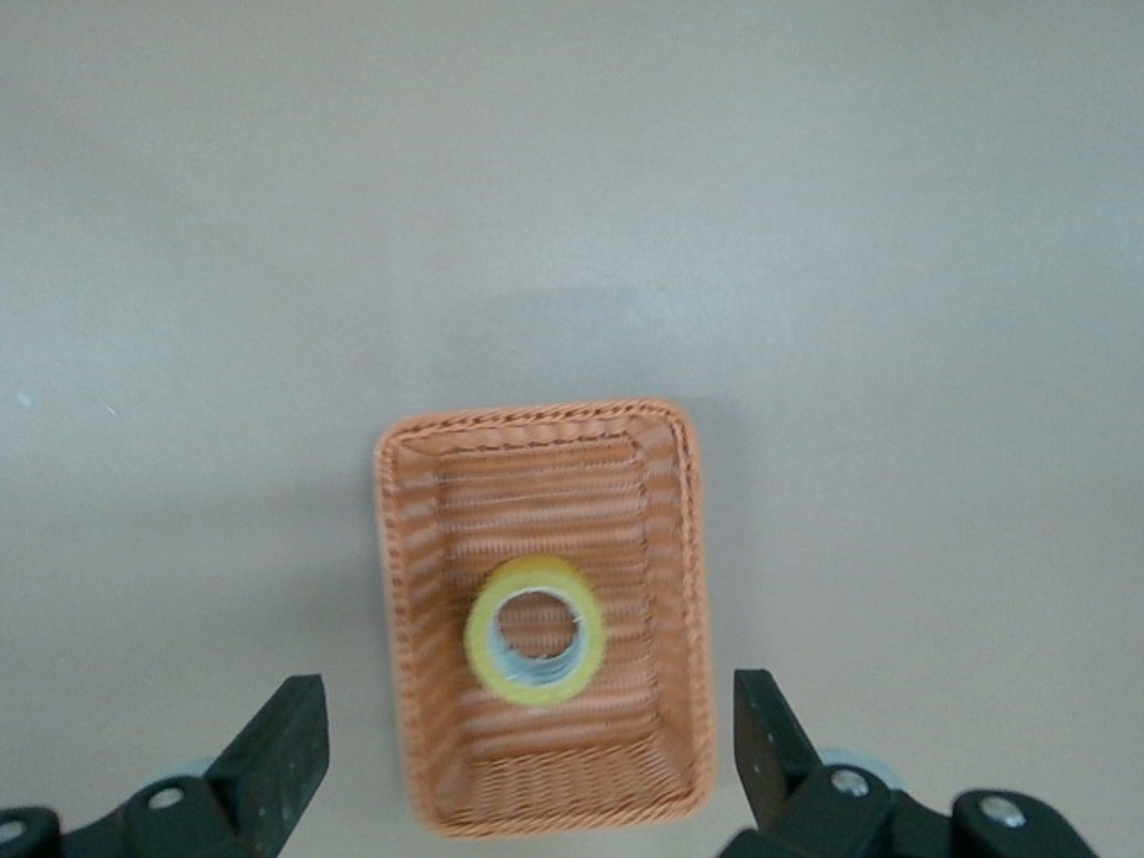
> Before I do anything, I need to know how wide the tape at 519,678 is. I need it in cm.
Approximately 11.3 cm.
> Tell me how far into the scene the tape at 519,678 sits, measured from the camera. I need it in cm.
Approximately 57.1 cm.
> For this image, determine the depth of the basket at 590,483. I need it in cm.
Approximately 58.4 cm.
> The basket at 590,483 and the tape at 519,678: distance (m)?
Approximately 0.171 m.
